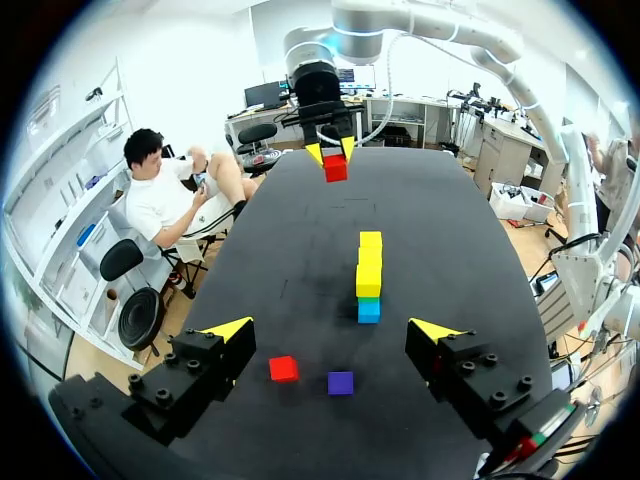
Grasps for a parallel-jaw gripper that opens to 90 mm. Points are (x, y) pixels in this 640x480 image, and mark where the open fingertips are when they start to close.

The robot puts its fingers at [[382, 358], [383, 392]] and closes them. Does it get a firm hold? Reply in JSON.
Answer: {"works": false, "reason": "misses"}

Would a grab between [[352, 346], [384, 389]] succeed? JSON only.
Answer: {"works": false, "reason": "misses"}

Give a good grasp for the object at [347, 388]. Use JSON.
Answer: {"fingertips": [[322, 385], [360, 384]]}

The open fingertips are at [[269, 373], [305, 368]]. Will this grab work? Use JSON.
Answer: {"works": true}

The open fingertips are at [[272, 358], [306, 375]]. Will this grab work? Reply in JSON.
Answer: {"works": true}

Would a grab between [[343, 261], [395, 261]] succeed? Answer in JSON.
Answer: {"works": true}

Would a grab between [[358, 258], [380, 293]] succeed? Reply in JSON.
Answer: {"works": false, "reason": "too_narrow"}

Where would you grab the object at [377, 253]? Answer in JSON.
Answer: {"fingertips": [[351, 269], [386, 271]]}

